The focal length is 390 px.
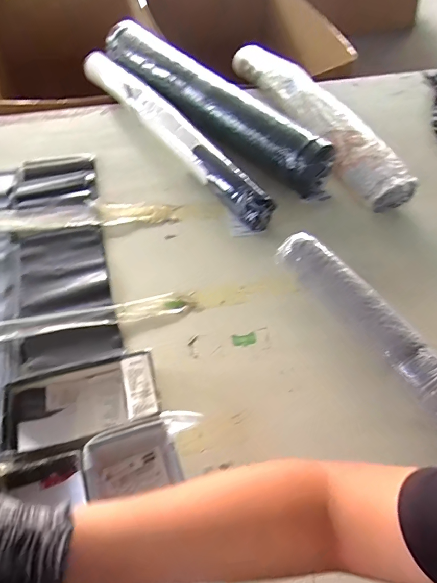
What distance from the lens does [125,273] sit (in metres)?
0.761

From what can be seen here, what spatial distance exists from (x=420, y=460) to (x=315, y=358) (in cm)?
20.1

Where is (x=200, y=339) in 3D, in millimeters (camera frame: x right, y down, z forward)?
(-32, 84, 690)

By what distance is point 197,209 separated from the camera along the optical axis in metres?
0.901

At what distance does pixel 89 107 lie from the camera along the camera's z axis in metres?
1.085

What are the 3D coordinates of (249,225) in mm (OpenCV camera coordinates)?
(66, -138, 815)

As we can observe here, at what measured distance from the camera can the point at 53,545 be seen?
0.932 feet

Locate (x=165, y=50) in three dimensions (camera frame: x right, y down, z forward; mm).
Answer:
(-144, -655, 1063)

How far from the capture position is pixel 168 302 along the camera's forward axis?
723 millimetres

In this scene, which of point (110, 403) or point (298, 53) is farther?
point (298, 53)

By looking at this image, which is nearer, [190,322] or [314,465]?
[314,465]

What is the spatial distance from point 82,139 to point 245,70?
622mm

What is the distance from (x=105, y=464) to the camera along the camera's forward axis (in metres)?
0.544

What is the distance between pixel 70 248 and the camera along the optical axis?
0.784 metres

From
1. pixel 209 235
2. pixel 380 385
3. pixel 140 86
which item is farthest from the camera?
pixel 140 86

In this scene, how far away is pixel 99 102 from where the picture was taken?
42.51 inches

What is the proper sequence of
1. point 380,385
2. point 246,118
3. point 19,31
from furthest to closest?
1. point 19,31
2. point 246,118
3. point 380,385

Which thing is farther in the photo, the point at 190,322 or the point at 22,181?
the point at 22,181

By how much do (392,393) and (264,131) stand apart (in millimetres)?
618

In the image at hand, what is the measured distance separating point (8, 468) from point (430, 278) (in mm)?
911

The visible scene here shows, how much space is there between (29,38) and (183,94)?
0.885 meters

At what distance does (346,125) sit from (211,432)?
839mm

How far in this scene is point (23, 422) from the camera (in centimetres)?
55.7
